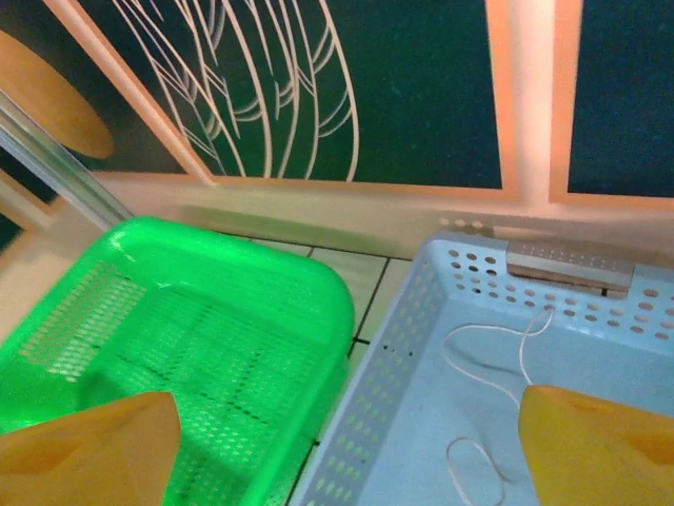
Estimate how far from the lens point (519, 187) is. I need it in millimetres. Just the number.
298
Estimate how far from the lens point (125, 458) is. I need it in millimetres. Just the number.
74
Estimate how far from the lens point (572, 485) is. I need it in millimetres. Just the number.
74
